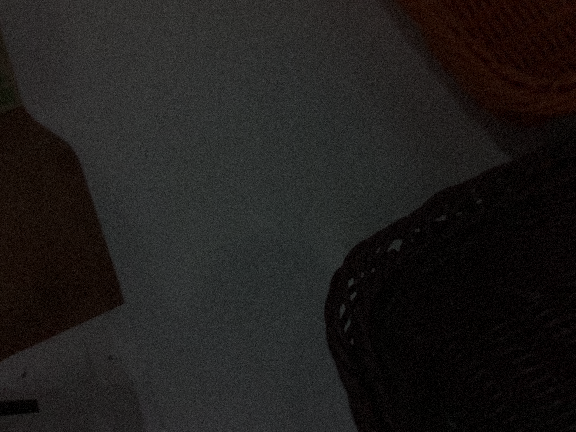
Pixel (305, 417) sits 27.5 cm from the camera.
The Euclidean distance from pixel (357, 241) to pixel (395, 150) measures 5.6 cm.
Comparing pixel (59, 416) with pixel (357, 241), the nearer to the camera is pixel (357, 241).
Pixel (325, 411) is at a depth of 27.4 cm.
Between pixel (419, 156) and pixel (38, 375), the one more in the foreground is pixel (419, 156).
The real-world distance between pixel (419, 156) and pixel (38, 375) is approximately 66.9 cm.
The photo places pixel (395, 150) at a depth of 30.8 cm.
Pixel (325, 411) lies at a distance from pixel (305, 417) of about 1.0 cm.
